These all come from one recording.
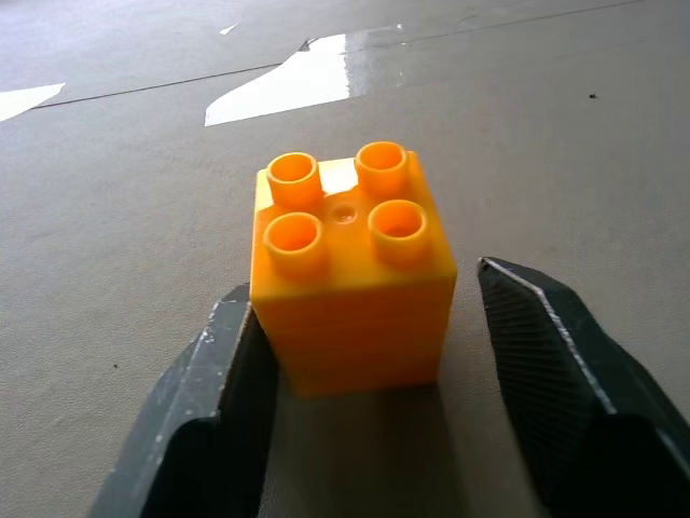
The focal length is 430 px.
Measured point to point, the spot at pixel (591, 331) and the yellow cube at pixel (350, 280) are 3.9 cm apart.
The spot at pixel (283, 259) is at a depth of 6.8 cm.
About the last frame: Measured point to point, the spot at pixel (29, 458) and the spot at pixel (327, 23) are 23.9 cm apart.
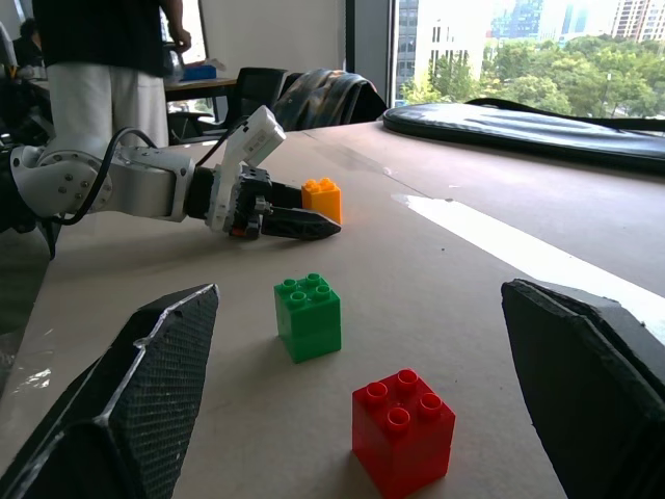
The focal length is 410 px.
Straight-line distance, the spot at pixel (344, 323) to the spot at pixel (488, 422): 10.5 cm.
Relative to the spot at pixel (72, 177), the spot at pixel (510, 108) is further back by 50.3 cm.
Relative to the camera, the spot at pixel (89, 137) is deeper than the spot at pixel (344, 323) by 6.4 cm.
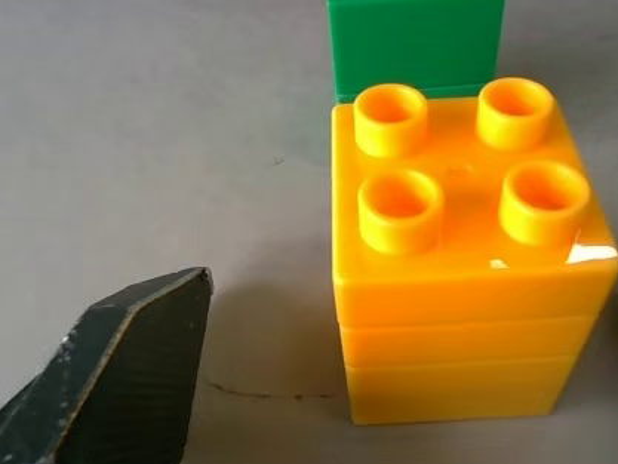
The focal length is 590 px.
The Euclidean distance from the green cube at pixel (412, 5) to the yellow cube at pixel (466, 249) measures 5.7 cm.
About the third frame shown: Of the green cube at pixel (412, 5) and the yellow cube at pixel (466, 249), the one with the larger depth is the green cube.
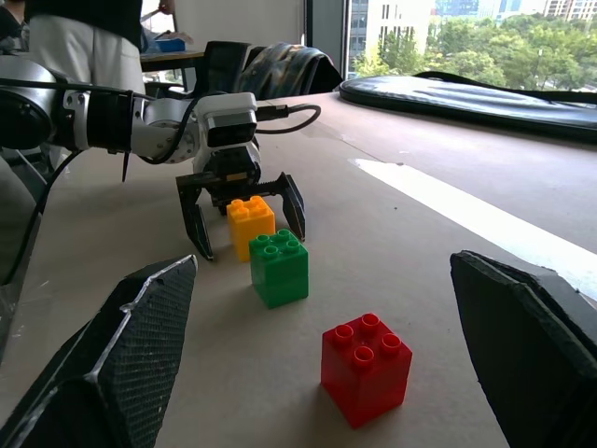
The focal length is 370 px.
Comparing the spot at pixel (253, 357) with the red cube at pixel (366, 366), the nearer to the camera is the red cube at pixel (366, 366).
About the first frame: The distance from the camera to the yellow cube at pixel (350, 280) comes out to 6.9 cm.
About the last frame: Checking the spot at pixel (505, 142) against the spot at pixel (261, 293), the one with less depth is the spot at pixel (261, 293).
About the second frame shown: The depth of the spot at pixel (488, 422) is 19.3 cm.
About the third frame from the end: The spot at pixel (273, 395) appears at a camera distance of 21.7 cm.
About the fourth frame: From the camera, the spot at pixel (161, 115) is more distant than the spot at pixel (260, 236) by 10.8 cm.
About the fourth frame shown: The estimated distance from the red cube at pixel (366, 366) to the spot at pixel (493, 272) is 9.1 cm.
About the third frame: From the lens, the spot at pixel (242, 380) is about 9.6 cm away.
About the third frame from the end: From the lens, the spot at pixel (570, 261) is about 32.3 cm away.
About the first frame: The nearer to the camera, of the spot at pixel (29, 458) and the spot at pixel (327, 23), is the spot at pixel (29, 458).
